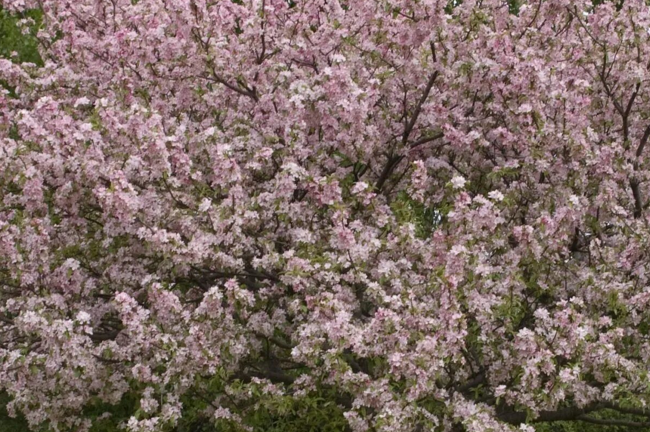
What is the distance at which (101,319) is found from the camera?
573cm

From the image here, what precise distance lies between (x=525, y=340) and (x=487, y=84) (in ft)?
4.89

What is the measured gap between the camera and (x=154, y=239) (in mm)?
5119

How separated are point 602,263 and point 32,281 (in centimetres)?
256

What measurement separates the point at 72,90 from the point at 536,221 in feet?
8.43

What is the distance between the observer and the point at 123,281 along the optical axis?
18.4 feet

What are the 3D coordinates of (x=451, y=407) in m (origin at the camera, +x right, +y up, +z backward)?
(0.52, -0.79, -5.05)

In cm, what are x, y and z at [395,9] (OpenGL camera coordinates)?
(33, 97, -590)

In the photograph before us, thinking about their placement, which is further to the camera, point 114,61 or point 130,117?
point 114,61

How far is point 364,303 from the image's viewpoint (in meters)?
5.53

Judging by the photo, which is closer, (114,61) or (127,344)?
(127,344)

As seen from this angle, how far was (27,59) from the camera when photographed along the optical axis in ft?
63.0

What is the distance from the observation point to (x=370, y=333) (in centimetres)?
483

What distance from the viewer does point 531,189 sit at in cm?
589

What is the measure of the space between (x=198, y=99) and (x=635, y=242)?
2.24 metres

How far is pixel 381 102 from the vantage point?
6.03m

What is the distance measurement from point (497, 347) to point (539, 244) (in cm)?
49

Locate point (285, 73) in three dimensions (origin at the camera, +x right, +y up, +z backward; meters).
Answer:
(-0.18, 0.66, -5.81)

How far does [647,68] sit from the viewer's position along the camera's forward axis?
19.7ft

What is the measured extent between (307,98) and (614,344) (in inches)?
68.6

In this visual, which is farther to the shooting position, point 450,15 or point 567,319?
point 450,15
